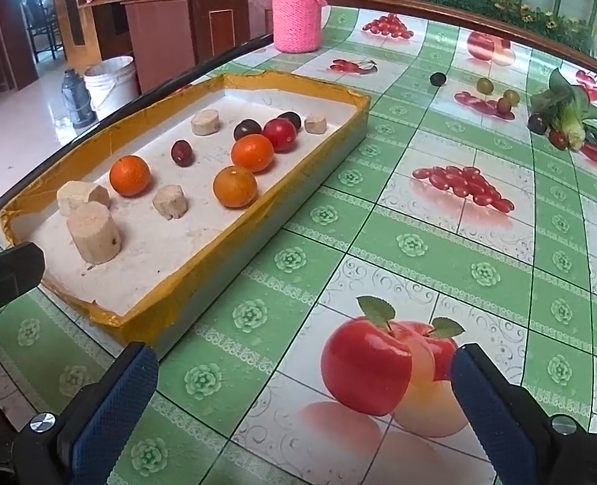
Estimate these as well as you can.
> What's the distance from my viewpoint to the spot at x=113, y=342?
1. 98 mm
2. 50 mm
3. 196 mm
3
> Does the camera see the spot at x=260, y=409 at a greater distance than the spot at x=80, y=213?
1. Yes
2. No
2
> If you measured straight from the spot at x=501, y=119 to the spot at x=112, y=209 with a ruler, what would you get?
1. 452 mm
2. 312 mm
1
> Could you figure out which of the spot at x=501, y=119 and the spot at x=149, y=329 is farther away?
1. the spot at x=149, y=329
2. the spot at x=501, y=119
2
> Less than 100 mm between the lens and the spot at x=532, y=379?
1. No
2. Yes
1
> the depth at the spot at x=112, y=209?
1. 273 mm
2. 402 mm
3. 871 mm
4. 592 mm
1
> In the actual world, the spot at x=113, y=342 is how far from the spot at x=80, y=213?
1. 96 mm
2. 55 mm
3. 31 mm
1
